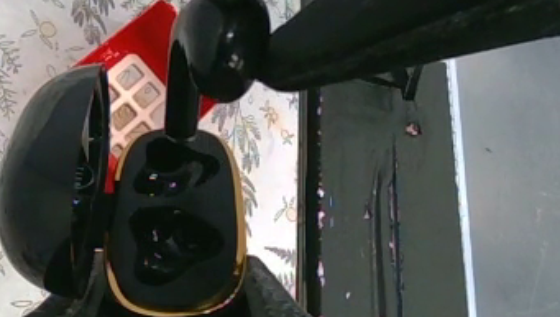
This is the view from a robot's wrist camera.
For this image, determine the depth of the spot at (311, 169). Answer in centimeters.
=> 45.5
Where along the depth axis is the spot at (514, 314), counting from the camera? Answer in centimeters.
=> 51.1
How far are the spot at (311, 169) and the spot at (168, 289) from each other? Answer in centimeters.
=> 34.9
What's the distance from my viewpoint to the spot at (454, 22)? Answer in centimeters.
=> 10.3
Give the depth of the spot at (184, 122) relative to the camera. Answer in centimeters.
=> 12.8
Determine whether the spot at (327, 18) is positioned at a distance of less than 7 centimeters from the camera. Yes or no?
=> No.
